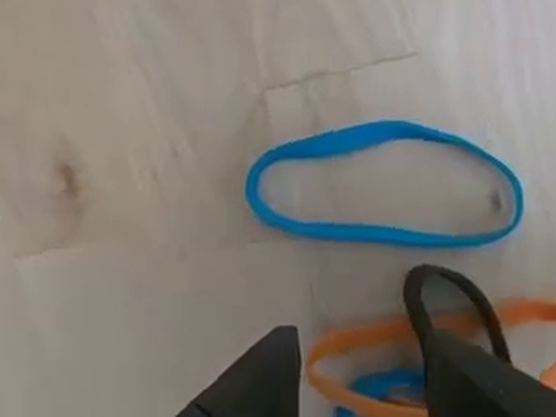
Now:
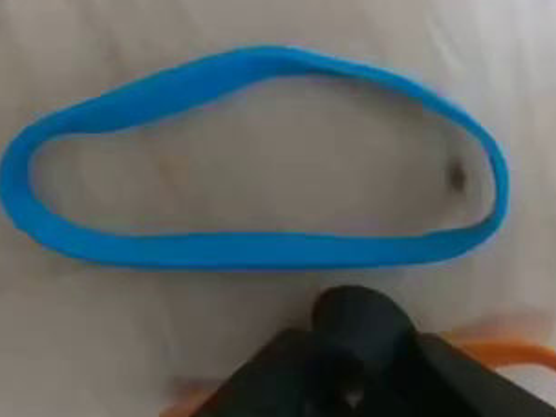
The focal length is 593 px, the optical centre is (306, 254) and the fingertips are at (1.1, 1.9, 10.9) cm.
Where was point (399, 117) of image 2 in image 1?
[464, 165]
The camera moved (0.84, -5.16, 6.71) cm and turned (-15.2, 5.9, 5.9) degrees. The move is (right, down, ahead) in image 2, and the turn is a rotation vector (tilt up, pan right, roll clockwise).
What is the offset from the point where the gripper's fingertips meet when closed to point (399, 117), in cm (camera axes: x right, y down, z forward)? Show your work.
Same point in image 1: (464, 165)
Lens distortion: small
Without the rotation = (464, 165) rotated by (15.2, -5.9, -5.9) degrees = (391, -17)
Parallax in y = -17 - 117 = -134 px
Pixels from centre = -17 - 254 = -271 px
Depth = (focal length * move down - pixels from centre * move ahead) / parallax = (593 * (-5.16) - (-271) * 6.71) / (-134) = (-3059.88 - (-1818.41)) / (-134) = -1241.47 / (-134) = 9.3 cm
Right of the camera = (x - centre x) * depth / focal length = (399 - 306) * 9.3 / 593 = 1.5 cm
Down from the camera = (y - centre y) * depth / focal length = (117 - 254) * 9.3 / 593 = -2.1 cm
Offset = (right, down, depth) - fingertips = (1.5, -2.1, 9.3) - (1.1, 1.9, 10.9) = (0.4, -4.0, -1.6) cm
Between the fingers? no
